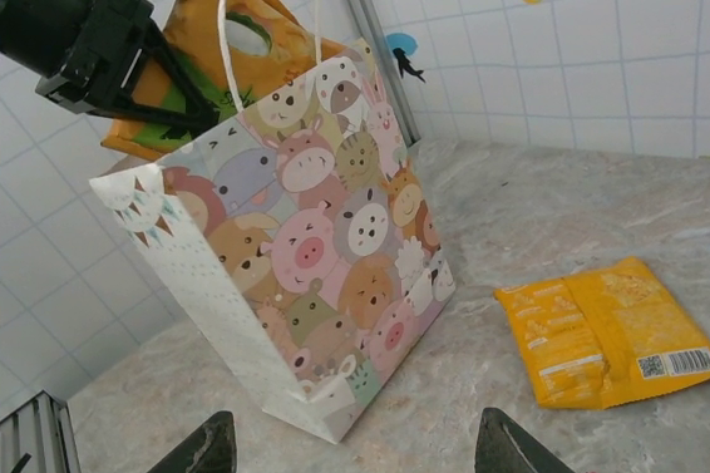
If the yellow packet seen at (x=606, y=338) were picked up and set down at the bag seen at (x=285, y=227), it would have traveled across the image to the left.
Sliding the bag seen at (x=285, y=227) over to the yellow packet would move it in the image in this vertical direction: down.
